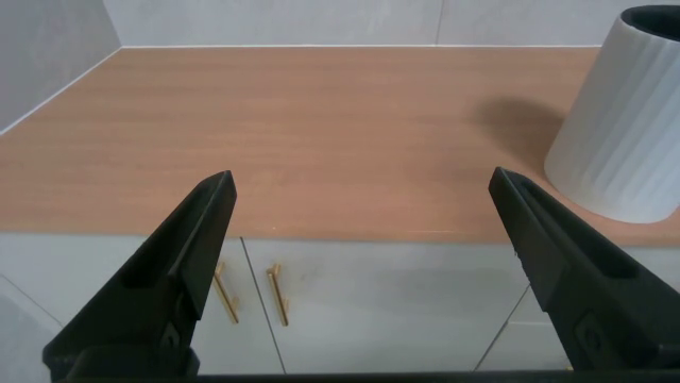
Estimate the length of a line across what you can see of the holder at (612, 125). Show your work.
Real size: about 21.9 cm
Opposite edges: (612, 26), (612, 218)
Size in the image = 218 - 26 = 192 px
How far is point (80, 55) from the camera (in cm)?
72.7
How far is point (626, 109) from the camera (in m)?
0.354
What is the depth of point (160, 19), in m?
0.801
